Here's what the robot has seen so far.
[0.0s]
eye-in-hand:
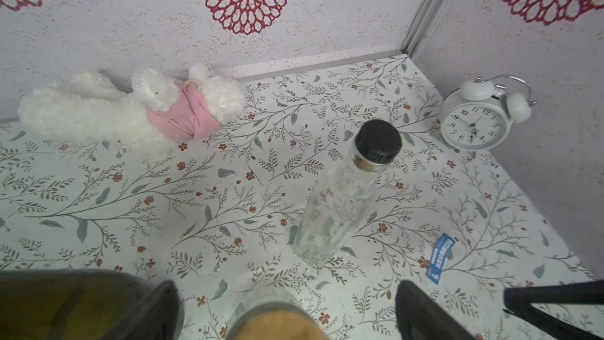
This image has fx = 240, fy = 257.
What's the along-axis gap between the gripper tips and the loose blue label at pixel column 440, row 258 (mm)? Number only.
207
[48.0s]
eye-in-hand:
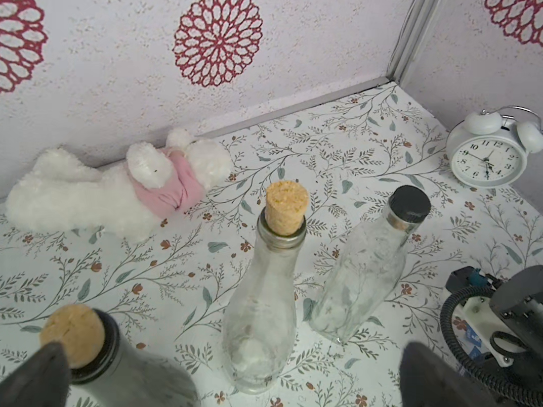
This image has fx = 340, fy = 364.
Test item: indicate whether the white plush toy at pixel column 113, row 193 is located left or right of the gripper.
left
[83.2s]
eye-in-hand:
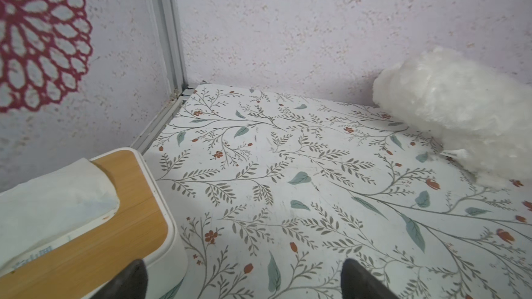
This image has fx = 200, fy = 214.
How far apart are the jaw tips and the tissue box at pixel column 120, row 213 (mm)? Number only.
112
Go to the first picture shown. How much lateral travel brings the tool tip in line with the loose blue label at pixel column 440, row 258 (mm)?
right 238
